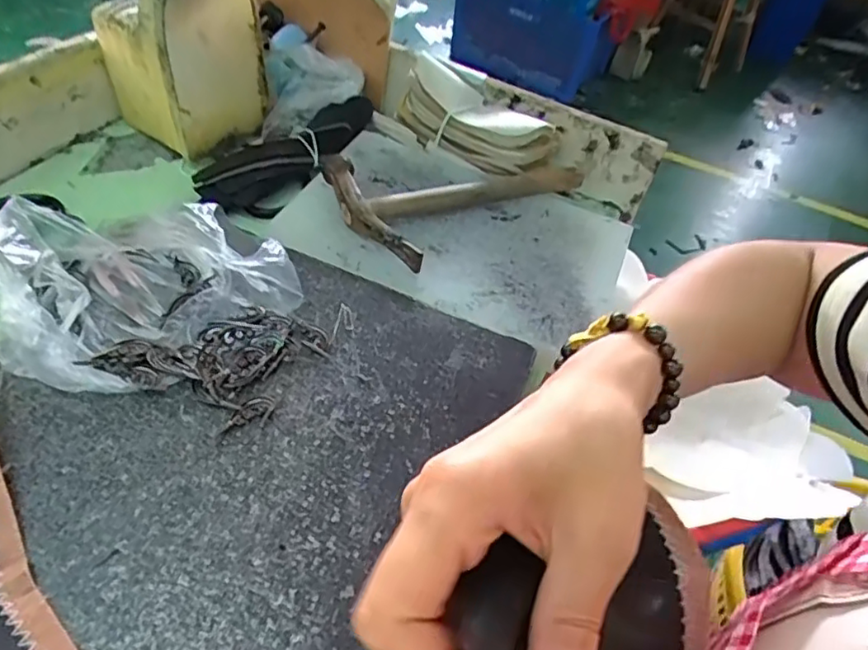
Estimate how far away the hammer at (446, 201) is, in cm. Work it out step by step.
Edge pixels: (322, 169), (582, 182)
Actual size across the view ~ 25.1 cm
Size in pixels = sqrt((582 - 322)**2 + (182 - 169)**2) = 260 px
Focal length ~ 600 px
Depth = focal length * actual size / size in pixels = 600 * 25.1 / 260 = 57.9 cm
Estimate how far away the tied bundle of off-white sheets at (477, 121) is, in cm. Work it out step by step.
Edge pixels: (394, 55), (555, 150)
Actual size across the view ~ 19.2 cm
Size in pixels = sqrt((555 - 394)**2 + (150 - 55)**2) = 187 px
Depth = focal length * actual size / size in pixels = 600 * 19.2 / 187 = 61.6 cm
